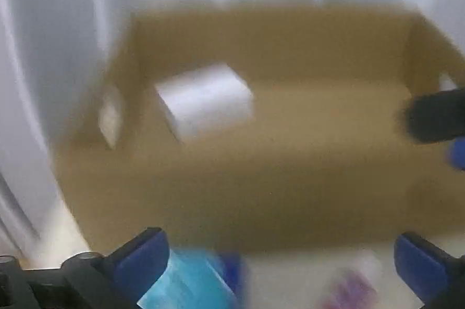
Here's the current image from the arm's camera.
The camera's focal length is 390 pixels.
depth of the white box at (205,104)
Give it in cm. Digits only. 41.4
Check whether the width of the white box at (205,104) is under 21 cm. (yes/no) Yes
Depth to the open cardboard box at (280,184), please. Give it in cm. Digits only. 25.1
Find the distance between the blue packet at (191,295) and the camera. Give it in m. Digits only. 0.221
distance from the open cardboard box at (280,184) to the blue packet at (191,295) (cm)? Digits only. 9.0
